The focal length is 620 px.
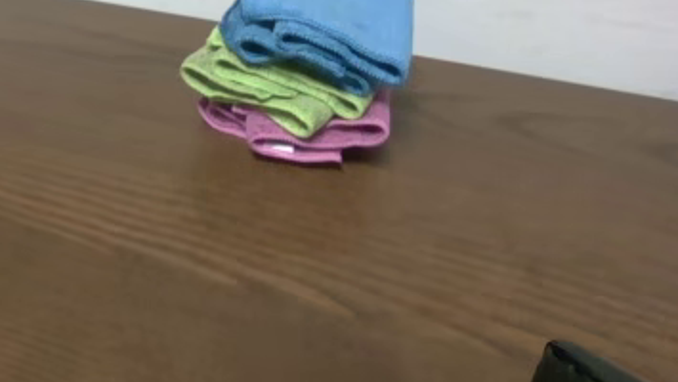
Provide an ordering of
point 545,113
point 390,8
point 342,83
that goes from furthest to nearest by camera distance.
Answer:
point 545,113, point 390,8, point 342,83

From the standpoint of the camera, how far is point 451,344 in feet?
1.086

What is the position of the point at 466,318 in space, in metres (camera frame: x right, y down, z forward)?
(0.065, 0.067, 0.348)

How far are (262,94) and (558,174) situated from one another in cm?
22.5

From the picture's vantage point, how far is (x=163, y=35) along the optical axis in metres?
0.591

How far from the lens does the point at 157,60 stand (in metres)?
0.546

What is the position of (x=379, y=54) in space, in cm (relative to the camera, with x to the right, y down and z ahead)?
(2.4, -8.7, 39.7)

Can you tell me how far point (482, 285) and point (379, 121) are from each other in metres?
0.124

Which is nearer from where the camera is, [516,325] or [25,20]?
[516,325]

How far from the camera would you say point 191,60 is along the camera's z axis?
41.8cm

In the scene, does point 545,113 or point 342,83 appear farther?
point 545,113

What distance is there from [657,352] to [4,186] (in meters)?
0.387

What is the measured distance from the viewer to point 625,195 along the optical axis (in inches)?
18.43

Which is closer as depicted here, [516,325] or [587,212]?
[516,325]

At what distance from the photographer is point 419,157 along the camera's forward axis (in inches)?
18.54

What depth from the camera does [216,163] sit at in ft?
1.403

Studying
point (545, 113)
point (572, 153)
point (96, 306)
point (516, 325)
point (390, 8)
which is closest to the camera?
point (96, 306)

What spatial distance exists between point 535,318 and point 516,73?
32.2cm

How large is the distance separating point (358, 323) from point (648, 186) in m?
0.268

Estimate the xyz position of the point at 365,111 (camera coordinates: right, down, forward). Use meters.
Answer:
(0.016, -0.054, 0.421)

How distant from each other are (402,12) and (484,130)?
130mm

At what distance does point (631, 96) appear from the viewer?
1.988ft

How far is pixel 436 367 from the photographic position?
0.318m
